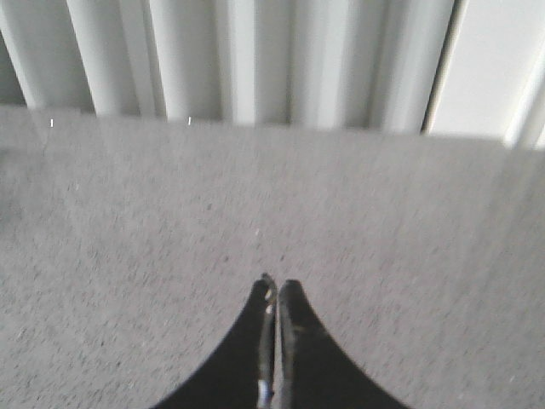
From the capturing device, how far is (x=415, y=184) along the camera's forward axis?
0.559 m

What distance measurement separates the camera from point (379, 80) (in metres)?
0.655

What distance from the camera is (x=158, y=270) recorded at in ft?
1.412

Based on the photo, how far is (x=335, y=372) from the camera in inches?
2.76

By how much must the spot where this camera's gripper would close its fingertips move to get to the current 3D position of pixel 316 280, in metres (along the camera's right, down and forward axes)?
(0.041, 0.055, 0.305)

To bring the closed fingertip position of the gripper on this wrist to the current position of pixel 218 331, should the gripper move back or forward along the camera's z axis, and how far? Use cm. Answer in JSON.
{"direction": "forward", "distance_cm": 25.7}

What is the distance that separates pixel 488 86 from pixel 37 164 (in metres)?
0.645

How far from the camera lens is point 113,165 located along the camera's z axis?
58.3cm

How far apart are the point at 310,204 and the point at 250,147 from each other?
158 millimetres

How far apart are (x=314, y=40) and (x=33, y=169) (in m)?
0.432

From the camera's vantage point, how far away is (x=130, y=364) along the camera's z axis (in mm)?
348

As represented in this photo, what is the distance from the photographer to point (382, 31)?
605 millimetres

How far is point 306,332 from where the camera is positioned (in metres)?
0.083

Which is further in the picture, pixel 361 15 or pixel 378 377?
pixel 361 15

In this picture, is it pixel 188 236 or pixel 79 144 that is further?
pixel 79 144

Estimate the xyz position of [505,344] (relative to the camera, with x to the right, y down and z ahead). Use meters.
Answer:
(0.201, 0.131, 0.368)

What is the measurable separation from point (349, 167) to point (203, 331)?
31.7cm

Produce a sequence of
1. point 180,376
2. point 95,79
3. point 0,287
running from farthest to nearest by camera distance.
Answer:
1. point 95,79
2. point 0,287
3. point 180,376

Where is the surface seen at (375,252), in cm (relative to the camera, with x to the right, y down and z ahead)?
(10.8, 6.2, 45.5)

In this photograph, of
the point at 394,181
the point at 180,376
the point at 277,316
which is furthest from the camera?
the point at 394,181

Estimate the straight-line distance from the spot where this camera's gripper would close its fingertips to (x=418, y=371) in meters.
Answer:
0.282

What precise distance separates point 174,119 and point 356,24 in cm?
32.3

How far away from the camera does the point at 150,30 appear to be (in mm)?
614

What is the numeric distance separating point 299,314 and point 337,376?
23 mm

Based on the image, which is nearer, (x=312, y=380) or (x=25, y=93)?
(x=312, y=380)

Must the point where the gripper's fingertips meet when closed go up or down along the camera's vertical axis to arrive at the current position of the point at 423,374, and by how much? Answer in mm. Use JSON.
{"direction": "down", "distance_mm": 115}

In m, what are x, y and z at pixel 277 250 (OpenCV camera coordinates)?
(0.002, 0.061, 0.455)
